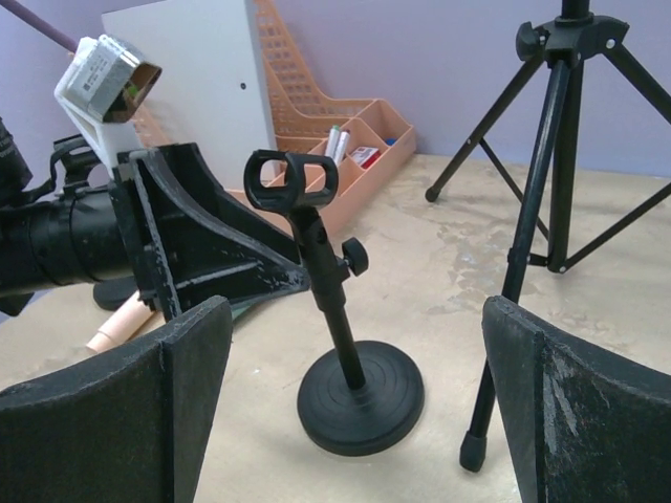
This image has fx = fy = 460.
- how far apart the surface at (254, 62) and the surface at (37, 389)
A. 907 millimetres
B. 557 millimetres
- B
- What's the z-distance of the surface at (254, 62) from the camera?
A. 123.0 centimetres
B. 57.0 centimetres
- B
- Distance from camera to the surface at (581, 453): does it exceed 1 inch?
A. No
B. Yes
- B
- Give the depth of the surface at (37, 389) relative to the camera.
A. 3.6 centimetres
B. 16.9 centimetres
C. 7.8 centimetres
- C
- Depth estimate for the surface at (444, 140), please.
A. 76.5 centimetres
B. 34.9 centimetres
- A
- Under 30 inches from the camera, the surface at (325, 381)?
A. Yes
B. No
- A
